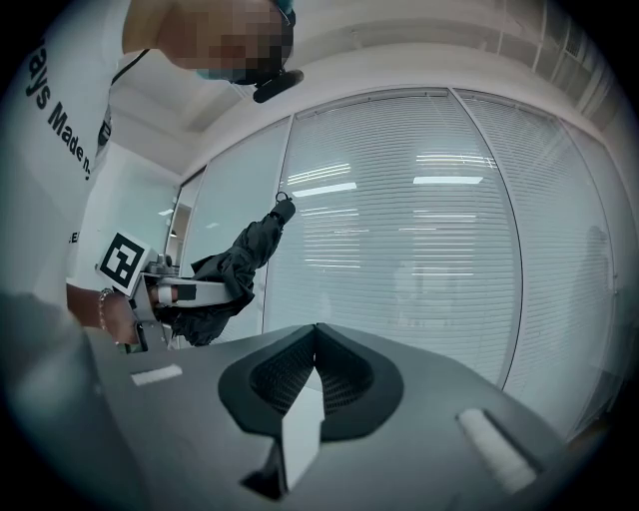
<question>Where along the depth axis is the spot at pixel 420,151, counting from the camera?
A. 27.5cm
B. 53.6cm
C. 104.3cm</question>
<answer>B.</answer>
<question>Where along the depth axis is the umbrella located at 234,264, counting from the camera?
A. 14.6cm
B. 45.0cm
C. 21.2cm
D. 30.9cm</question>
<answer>C.</answer>
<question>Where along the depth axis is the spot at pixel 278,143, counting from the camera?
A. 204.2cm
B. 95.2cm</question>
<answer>B.</answer>
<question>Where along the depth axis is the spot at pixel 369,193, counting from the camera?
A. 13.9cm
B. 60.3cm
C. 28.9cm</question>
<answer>B.</answer>
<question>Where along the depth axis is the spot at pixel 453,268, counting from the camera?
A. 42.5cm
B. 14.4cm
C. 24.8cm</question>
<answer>A.</answer>
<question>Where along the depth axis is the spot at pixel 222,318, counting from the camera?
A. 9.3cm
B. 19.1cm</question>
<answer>B.</answer>
